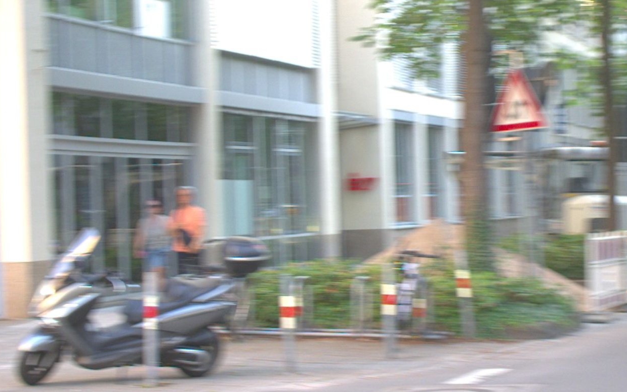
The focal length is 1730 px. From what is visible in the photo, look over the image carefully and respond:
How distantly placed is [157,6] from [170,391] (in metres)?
12.5

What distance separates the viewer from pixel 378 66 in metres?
38.5

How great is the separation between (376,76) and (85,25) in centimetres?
1513

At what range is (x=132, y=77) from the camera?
981 inches

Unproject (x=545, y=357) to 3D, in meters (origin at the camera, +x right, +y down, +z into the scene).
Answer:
(2.27, 1.57, 16.93)

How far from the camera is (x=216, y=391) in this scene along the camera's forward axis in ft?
48.6

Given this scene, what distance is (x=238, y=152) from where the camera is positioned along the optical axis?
29.5 m

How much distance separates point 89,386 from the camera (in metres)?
15.3

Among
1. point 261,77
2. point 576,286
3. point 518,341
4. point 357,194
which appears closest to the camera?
point 518,341

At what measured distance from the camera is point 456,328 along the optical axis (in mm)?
19456

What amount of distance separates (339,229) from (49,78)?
12653 mm

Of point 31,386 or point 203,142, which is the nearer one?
point 31,386

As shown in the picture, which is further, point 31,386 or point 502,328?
point 502,328

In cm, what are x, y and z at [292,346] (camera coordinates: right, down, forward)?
(-23, 158, 1844)

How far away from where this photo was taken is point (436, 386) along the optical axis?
47.6 ft

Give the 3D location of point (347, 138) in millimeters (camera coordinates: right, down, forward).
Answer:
(681, -1144, 34695)

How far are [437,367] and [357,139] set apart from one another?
73.4ft

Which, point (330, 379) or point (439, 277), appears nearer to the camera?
point (330, 379)

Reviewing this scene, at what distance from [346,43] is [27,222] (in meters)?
13.7

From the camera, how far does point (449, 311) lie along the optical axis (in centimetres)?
1943

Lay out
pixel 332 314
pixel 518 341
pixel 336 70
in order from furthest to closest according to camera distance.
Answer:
1. pixel 336 70
2. pixel 332 314
3. pixel 518 341

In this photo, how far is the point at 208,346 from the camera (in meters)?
15.8

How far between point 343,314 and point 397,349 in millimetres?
1989
